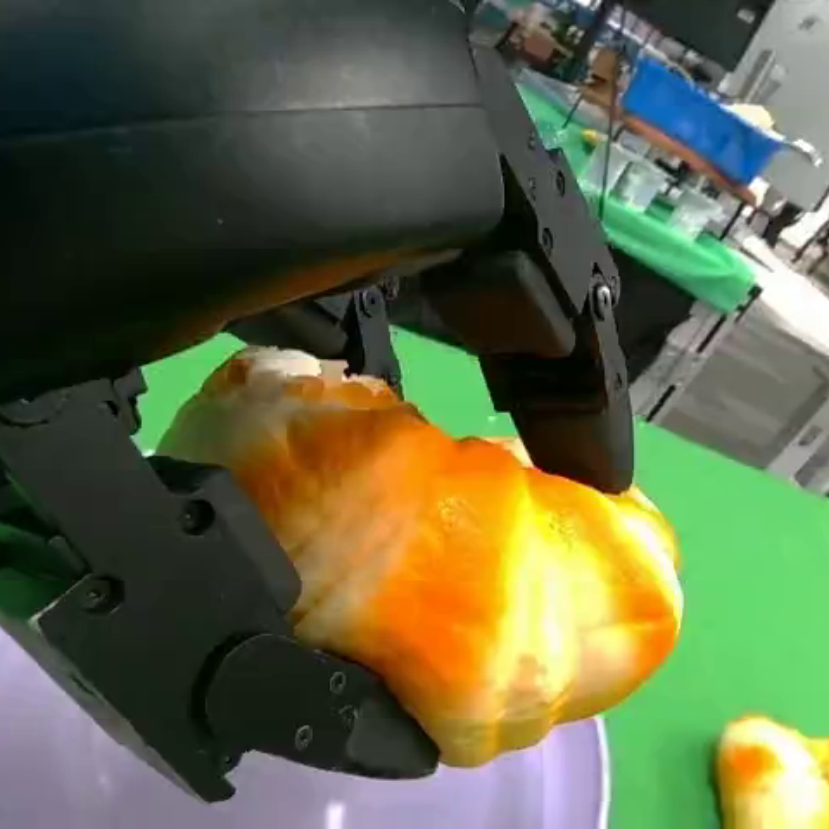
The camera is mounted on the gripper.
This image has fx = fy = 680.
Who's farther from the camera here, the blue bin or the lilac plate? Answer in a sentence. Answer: It would be the blue bin.
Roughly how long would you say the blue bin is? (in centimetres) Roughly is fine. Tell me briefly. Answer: close to 22 centimetres
